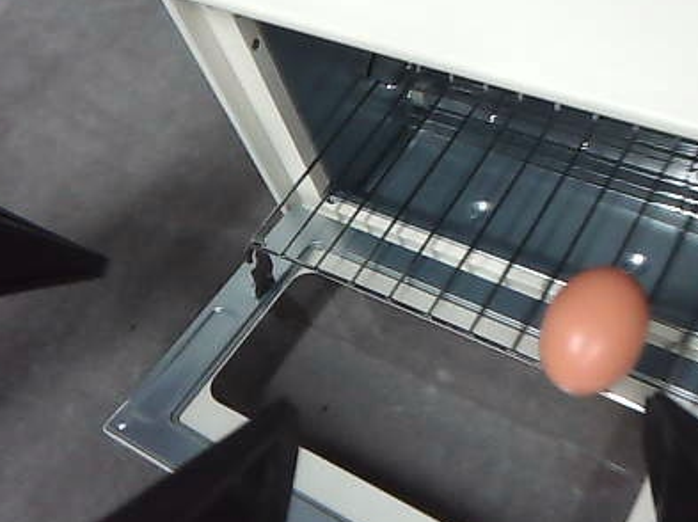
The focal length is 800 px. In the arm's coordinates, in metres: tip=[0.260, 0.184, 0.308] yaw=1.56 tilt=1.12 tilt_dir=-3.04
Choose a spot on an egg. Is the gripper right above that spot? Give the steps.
Egg: pixel (594, 329)
Going straight down, the gripper lands: below the image
Offset right in the image ~ 0.016 m
Offset up in the image ~ 0.140 m
Image right, in the arm's axes = (cos(yaw), sin(yaw)) = (cos(1.56), sin(1.56)) = (0.011, 1.000)
Image up, in the arm's axes = (-sin(yaw), cos(yaw)) = (-1.000, 0.011)
Move = offset right * image right + offset up * image up = 0.016 * (0.011, 1.000) + 0.140 * (-1.000, 0.011) = (-0.140, 0.018) m
Goal = tip + move = (0.260, 0.184) + (-0.140, 0.018) = (0.120, 0.202) m
Distance to move = sqrt((-0.140)**2 + 0.018**2) = 0.141 m
Lined up (within 0.02 m)? 0.141 >= 0.02, so no
